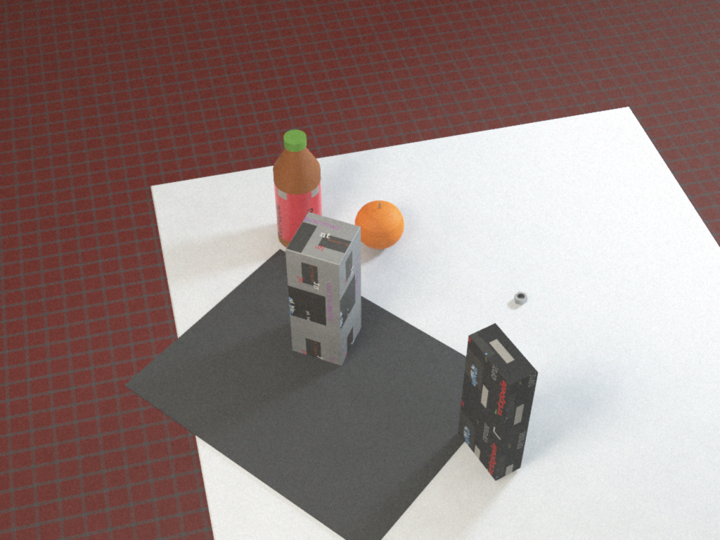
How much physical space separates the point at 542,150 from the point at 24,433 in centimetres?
121.7

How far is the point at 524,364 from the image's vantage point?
122.4 centimetres

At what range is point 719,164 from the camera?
283.9 centimetres

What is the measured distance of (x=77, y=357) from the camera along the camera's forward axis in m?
2.423

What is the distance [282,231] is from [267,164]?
4.189 ft

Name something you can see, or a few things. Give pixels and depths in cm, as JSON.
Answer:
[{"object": "nut", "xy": [519, 300], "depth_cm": 152.9}, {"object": "box", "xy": [496, 401], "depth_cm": 125.2}]

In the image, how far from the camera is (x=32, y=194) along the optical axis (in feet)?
9.086

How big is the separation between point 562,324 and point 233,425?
1.502ft

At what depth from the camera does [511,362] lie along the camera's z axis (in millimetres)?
1226

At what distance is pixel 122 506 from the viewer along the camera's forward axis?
2174 mm

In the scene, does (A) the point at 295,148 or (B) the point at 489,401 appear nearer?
(B) the point at 489,401

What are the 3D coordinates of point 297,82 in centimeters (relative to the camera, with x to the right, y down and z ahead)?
(-17.1, -50.9, 306.9)

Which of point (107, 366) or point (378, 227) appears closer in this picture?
point (378, 227)

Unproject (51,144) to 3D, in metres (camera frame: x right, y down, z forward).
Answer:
(-0.790, -0.322, 2.896)

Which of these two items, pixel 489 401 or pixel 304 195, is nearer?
pixel 489 401

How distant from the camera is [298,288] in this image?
138.1 cm

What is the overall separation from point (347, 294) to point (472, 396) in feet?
0.670

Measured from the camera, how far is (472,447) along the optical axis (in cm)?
136.7
